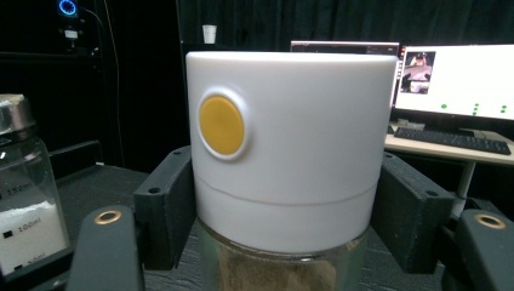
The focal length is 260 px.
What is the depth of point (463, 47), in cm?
147.4
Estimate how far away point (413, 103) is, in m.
1.671
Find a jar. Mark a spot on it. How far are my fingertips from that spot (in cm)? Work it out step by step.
Where the fingertips would meet: at (277, 160), depth ≈ 11.2 cm
Jar: at (289, 182), depth ≈ 6.2 cm
Ahead = object depth − fingertip depth = 6.2 − 11.2 = -5.0 cm
Right of the fingertips ≈ -0.1 cm
Down from the fingertips ≈ 0.2 cm
Straight-line distance = √(ahead² + right² + down²) = √((-5.0)² + (-0.1)² + 0.2²) = 5.0 cm
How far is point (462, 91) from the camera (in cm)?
150.7
